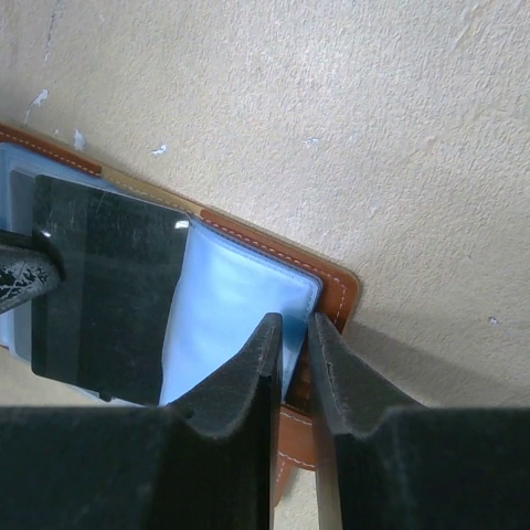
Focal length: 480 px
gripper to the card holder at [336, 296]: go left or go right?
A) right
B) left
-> A) right
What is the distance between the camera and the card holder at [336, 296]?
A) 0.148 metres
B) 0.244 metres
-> A) 0.148 metres
